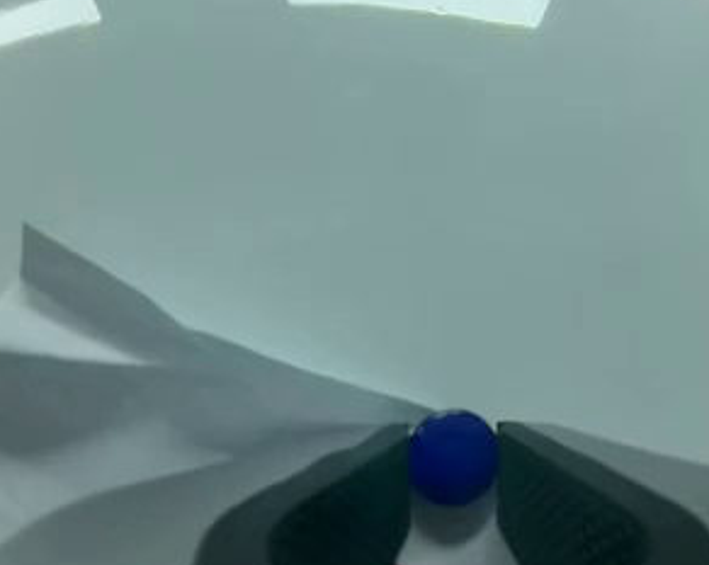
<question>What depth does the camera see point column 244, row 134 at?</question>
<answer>Roughly 0.134 m.</answer>
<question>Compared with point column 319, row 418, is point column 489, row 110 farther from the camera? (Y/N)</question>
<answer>Y</answer>
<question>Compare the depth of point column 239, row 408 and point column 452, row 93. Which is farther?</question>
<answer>Point column 452, row 93 is further away.</answer>
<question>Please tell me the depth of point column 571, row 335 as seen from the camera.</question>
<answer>Estimated at 0.116 m.</answer>
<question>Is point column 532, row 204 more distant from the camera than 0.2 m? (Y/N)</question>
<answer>N</answer>
